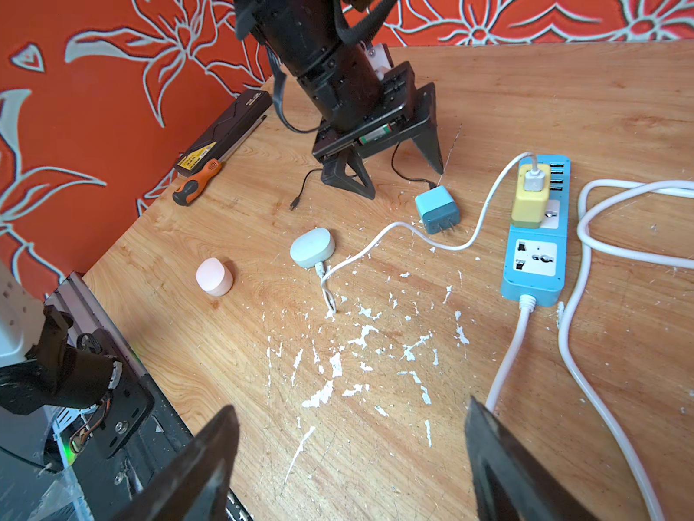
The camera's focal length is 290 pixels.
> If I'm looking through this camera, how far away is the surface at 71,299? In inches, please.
21.6
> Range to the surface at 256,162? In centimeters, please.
57.7
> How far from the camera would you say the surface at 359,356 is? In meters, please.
0.319
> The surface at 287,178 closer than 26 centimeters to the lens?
no
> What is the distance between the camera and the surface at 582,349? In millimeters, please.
253
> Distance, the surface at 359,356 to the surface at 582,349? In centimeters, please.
20.6
